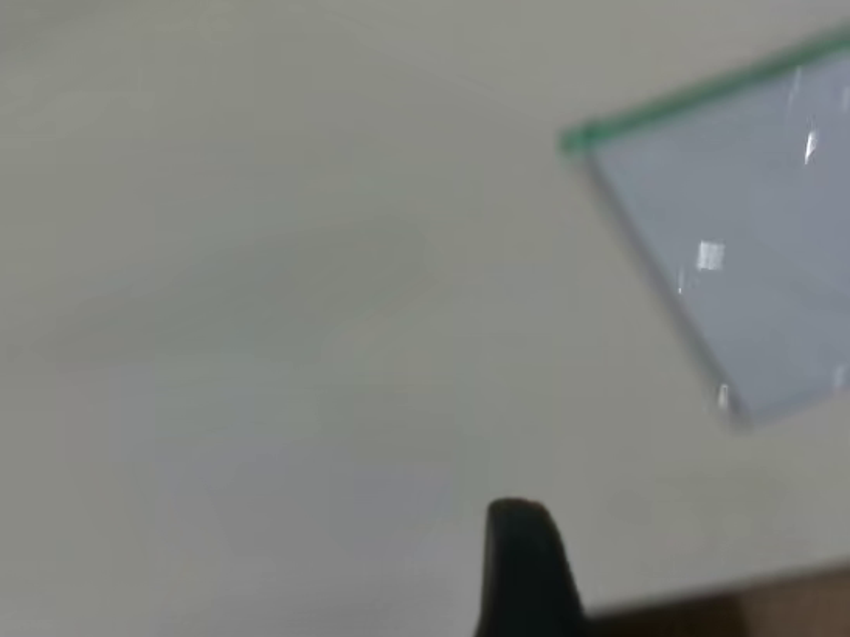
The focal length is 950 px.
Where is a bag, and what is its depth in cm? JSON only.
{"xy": [757, 262], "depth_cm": 62.5}
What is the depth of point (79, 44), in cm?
69.7
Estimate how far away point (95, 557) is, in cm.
56.4
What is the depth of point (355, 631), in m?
0.544
